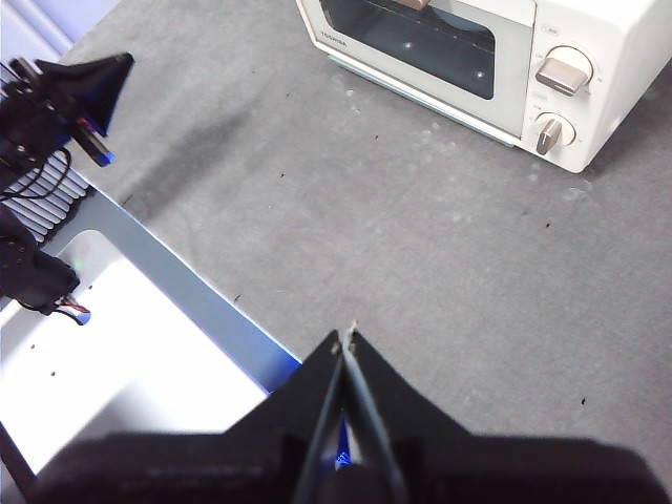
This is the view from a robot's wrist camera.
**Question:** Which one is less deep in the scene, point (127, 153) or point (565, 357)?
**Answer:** point (565, 357)

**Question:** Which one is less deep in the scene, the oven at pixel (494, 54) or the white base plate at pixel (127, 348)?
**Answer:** the oven

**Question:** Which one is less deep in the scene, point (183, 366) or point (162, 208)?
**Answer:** point (183, 366)

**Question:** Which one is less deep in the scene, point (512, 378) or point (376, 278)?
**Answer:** point (512, 378)

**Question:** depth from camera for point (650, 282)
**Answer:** 42.3 cm

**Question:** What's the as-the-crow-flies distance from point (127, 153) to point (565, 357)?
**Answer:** 58.9 cm

